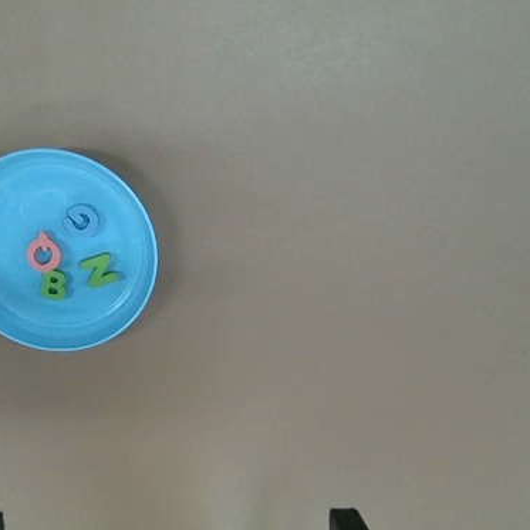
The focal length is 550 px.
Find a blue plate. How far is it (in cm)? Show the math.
Position in the image: (53, 256)
Endpoints: (51, 149), (51, 350)
Apparent span = 350 - 149 = 201 px
Actual span ≈ 19.6 cm
Distance from the camera = focal length * actual span / apparent span = 550 * 19.6 / 201 = 53.6 cm
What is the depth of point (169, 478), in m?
0.65
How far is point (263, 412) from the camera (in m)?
0.62
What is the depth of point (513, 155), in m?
0.52
